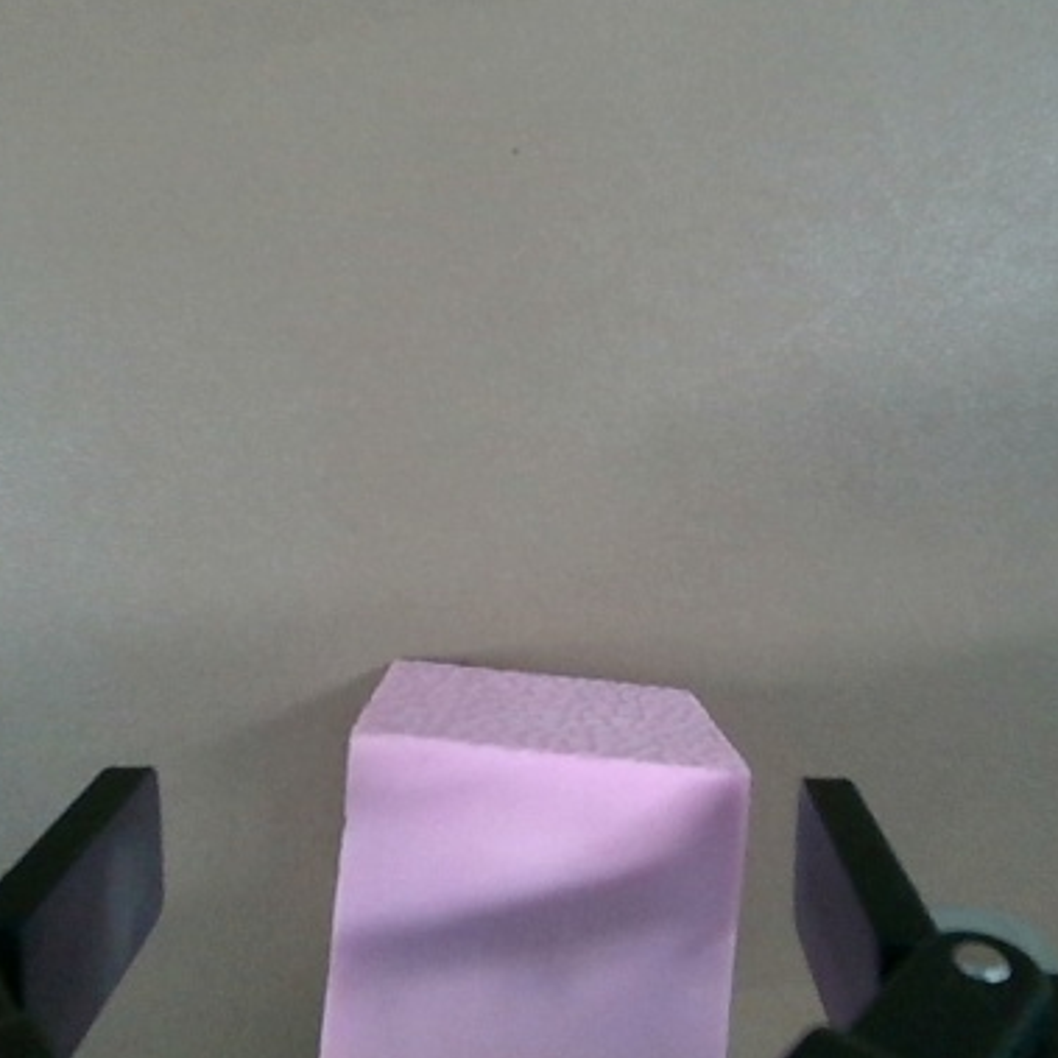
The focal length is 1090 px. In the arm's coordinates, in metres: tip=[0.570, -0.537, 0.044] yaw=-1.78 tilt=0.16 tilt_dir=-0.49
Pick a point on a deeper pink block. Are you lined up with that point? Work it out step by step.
Deeper pink block: pixel (542, 850)
Where the gripper would land: (479, 831)
Gap right in the picture: about 0.009 m
Gap up in the picture: about 0.001 m
Picture right, in the arm's axes = (cos(yaw), sin(yaw)) = (cos(-1.78), sin(-1.78)) = (-0.208, -0.978)
Picture up, in the arm's axes = (-sin(yaw), cos(yaw)) = (0.978, -0.208)
Move = gap right * picture right + gap up * picture up = 0.009 * (-0.208, -0.978) + 0.001 * (0.978, -0.208) = (-0.001, -0.009) m
Goal = tip + move = (0.570, -0.537) + (-0.001, -0.009) = (0.569, -0.546) m
Length of the move = sqrt((-0.001)^2 + (-0.009)^2) = 0.009 m
Lined up (within 0.02 m)? 0.009 < 0.02, so yes
